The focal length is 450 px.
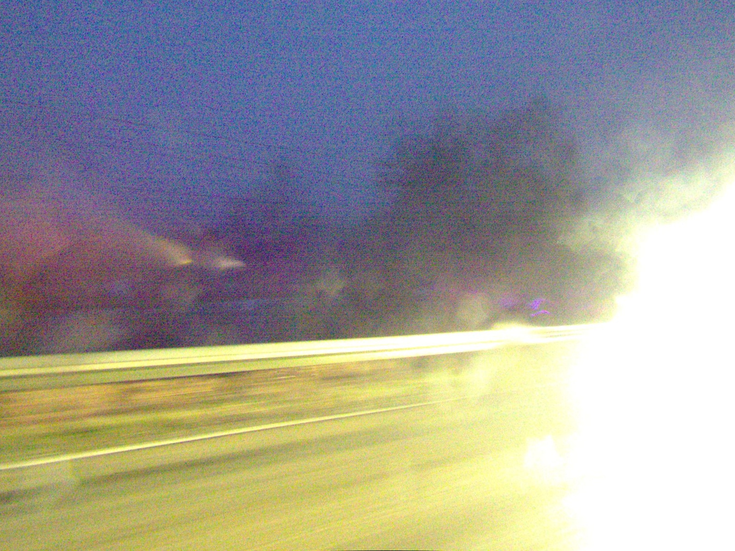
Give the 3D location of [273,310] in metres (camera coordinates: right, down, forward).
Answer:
(-4.67, 1.69, 22.84)

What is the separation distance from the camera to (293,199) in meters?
26.5

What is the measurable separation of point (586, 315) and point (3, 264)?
19.9 m

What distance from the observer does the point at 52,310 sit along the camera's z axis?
20123mm

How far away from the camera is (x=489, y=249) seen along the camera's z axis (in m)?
37.5

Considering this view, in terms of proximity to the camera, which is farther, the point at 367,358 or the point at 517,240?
the point at 517,240

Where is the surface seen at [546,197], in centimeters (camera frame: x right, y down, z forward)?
(1364, -568, 3375)

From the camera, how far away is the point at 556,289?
37276 mm

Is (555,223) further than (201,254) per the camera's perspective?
Yes

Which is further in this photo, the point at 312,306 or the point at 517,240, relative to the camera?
the point at 517,240

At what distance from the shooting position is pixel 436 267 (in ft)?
109

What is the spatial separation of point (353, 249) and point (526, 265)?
56.6 ft

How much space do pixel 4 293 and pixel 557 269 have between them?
3638 centimetres

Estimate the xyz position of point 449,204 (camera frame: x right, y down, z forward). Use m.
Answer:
(5.97, -4.99, 32.58)

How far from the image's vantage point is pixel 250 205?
84.8 feet

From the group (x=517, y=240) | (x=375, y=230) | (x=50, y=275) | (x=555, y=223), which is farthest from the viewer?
(x=517, y=240)

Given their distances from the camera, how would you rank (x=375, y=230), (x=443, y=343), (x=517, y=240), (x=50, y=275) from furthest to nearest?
1. (x=517, y=240)
2. (x=375, y=230)
3. (x=50, y=275)
4. (x=443, y=343)

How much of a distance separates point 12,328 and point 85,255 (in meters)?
14.1

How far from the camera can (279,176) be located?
2617cm

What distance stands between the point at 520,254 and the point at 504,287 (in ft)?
11.2

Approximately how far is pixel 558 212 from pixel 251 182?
70.4ft

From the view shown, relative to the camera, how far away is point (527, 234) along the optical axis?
117 ft

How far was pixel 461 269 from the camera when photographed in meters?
32.6
